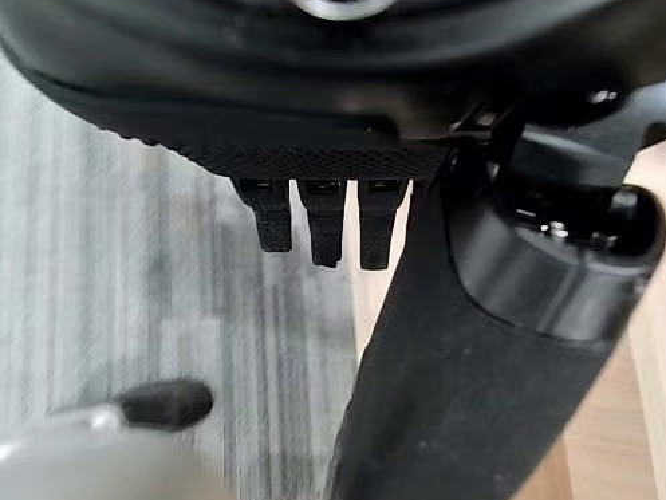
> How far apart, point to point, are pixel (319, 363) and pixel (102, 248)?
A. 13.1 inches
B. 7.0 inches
A. 13.1 inches
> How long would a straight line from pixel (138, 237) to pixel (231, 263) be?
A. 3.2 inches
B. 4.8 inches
B. 4.8 inches
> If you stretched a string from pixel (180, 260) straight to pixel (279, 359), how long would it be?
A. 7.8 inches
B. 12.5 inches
A. 7.8 inches
